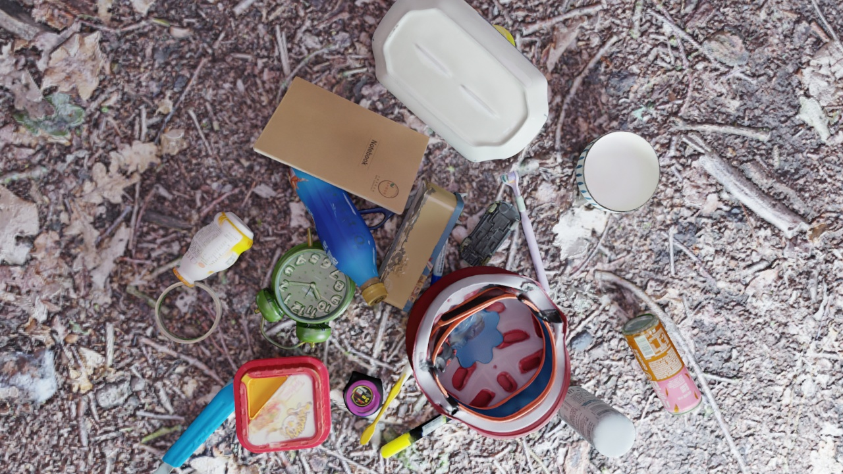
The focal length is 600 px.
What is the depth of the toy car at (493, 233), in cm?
87.1
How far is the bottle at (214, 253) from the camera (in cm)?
80.5
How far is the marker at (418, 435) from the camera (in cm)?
87.3
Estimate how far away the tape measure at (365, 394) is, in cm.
84.9
